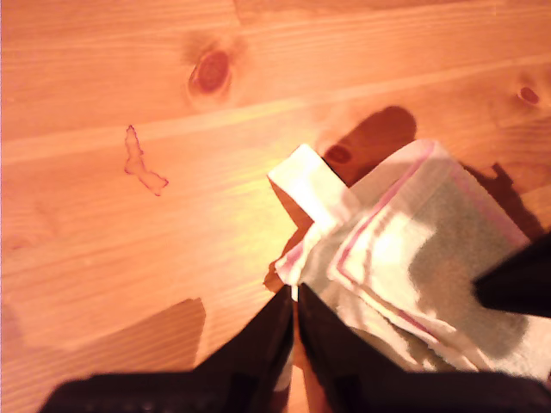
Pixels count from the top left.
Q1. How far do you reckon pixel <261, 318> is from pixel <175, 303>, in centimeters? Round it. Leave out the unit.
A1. 10

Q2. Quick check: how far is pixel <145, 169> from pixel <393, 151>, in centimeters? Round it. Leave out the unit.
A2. 14

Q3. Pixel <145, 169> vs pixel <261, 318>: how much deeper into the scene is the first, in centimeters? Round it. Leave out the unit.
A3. 9

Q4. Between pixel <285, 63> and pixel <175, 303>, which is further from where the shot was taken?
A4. pixel <285, 63>

